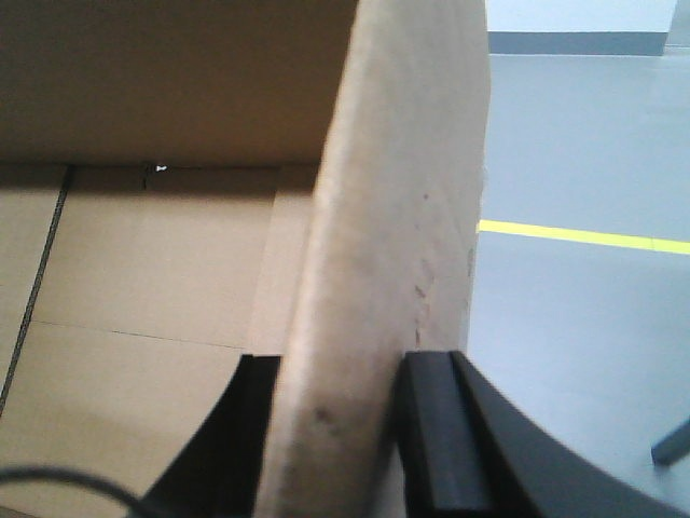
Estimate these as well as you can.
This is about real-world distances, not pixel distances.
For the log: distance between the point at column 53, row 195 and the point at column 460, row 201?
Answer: 37.4 centimetres
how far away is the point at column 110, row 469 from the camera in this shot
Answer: 35.4 centimetres
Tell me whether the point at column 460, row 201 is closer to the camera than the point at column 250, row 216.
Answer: yes
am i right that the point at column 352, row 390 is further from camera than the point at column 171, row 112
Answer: no
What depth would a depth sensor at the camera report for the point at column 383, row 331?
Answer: 10.2 centimetres
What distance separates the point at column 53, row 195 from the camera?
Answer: 44.0 centimetres
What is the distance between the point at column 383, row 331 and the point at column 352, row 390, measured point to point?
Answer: 1.7 centimetres
